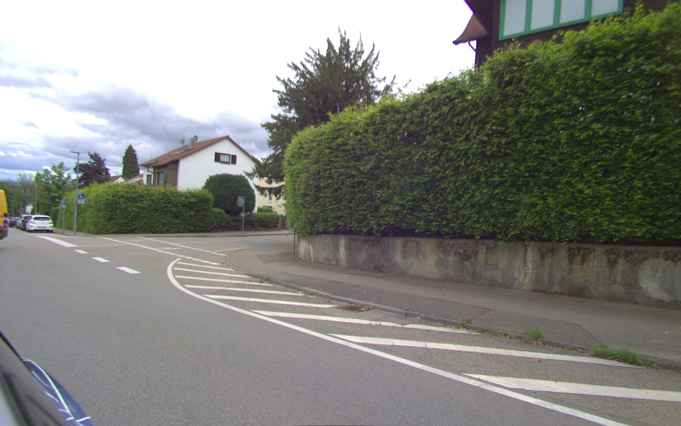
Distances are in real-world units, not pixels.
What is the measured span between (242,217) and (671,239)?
30866 millimetres

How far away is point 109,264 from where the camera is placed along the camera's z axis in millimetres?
11877

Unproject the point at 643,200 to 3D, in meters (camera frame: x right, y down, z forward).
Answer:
(5.22, -0.19, 6.00)

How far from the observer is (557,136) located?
6506mm

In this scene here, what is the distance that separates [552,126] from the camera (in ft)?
21.8

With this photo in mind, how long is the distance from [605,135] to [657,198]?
4.21 ft

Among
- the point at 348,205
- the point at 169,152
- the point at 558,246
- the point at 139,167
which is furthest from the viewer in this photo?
the point at 169,152

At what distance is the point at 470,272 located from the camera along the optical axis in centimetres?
818

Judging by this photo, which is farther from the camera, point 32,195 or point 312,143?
point 32,195

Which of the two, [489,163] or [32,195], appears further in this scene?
[32,195]

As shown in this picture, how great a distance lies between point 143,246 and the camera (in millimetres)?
18949

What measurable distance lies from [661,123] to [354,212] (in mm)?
6665

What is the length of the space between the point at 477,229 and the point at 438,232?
115 centimetres

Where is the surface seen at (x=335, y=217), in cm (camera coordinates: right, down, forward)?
(0, 17, 1097)

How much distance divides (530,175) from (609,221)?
1.51m

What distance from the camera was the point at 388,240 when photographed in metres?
9.61

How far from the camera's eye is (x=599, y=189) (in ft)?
20.5

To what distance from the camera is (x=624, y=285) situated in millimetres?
6362

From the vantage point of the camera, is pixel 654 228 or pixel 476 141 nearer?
pixel 654 228

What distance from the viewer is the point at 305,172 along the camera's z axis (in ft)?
39.3

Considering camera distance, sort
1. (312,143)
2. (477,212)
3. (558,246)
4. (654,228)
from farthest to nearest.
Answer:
(312,143), (477,212), (558,246), (654,228)

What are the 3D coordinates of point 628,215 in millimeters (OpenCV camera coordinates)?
(5080, 62, 6130)

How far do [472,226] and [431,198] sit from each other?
116cm
